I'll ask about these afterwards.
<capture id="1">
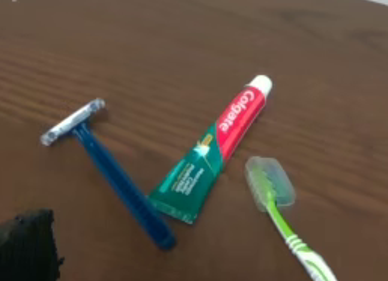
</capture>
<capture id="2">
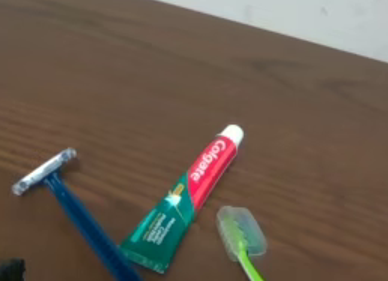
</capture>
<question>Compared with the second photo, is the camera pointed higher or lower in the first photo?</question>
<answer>lower</answer>
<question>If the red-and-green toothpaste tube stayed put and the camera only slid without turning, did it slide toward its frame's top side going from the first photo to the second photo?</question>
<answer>yes</answer>
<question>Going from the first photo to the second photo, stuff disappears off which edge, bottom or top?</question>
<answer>bottom</answer>
